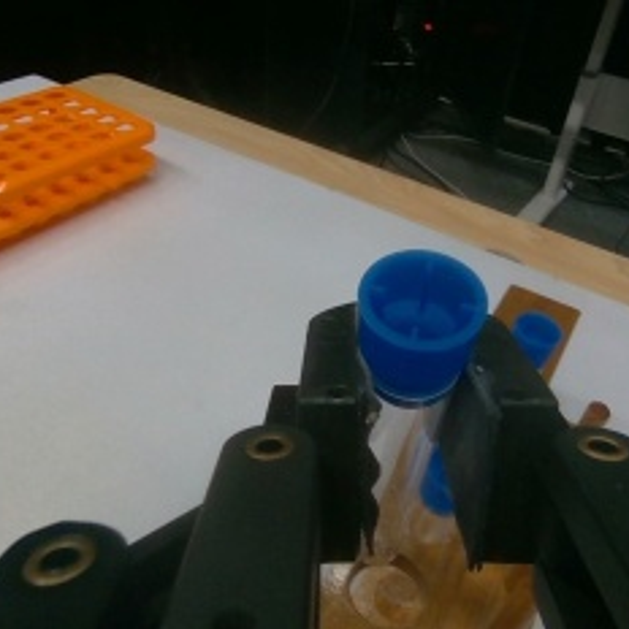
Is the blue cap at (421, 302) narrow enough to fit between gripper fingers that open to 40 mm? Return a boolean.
true
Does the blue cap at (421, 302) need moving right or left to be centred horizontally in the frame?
left
